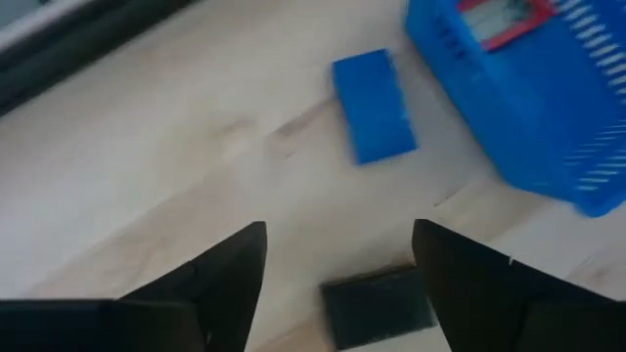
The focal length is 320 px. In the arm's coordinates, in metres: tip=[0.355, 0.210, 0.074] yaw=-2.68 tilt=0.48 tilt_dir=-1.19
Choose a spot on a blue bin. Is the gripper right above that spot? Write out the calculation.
Blue bin: at (533, 108)
Spot straight below the gripper: (328, 229)
Offset right in the image ≈ 0.129 m
Offset up in the image ≈ 0.075 m
Image right, in the arm's axes = (cos(yaw), sin(yaw)) = (cos(-2.68), sin(-2.68)) = (-0.895, -0.445)
Image up, in the arm's axes = (-sin(yaw), cos(yaw)) = (0.445, -0.895)
Move = offset right × image right + offset up × image up = 0.129 × (-0.895, -0.445) + 0.075 × (0.445, -0.895) = (-0.082, -0.125) m
Target = tip + move = (0.355, 0.210) + (-0.082, -0.125) = (0.273, 0.085) m
Distance to move = √((-0.082)² + (-0.125)²) = 0.149 m
Lined up (within 0.02 m)? 0.149 ≥ 0.02, so no
